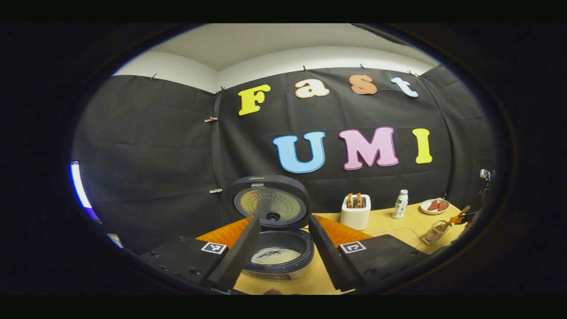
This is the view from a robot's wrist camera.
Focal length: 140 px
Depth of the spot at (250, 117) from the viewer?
approximately 40.3 inches
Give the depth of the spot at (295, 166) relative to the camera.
approximately 35.5 inches
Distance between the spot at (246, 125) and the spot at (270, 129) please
approximately 8.4 inches
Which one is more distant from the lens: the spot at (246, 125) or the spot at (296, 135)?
the spot at (246, 125)
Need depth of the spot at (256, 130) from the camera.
approximately 39.4 inches
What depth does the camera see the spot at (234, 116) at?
approximately 42.7 inches
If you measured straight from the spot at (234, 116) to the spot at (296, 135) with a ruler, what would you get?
approximately 22.7 inches
